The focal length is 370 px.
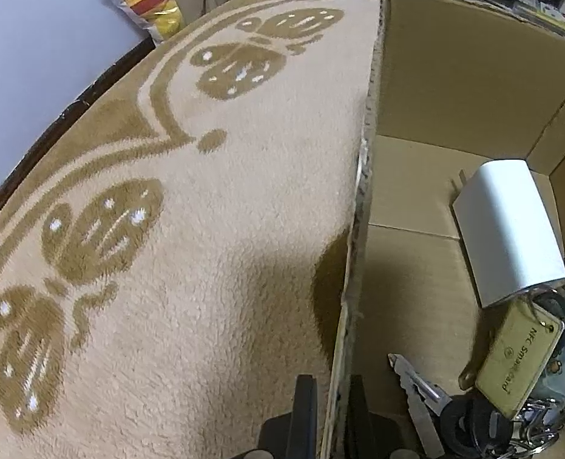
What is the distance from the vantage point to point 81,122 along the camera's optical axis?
331 millimetres

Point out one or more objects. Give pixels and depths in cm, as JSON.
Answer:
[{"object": "patterned rug", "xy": [187, 234], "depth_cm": 22.8}]

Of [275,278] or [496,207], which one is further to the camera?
[275,278]

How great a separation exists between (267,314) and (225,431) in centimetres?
6.4

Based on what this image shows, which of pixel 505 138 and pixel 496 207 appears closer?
pixel 496 207

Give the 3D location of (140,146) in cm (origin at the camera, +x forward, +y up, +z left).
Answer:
(28.7, 7.1, 11.6)

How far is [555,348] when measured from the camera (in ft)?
0.388

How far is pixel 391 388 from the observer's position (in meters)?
0.160

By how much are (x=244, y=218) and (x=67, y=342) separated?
0.138m

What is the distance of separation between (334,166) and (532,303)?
0.487ft

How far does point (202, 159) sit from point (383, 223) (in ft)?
0.448

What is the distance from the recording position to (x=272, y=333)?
18.6 centimetres

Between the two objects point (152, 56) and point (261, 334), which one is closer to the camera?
point (261, 334)

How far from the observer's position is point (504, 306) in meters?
0.169

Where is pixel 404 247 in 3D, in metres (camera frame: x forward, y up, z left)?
(0.193, -0.009, -0.065)

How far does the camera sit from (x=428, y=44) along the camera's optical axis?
0.163 m

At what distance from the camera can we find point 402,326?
0.570 feet

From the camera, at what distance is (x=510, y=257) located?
14.1 cm
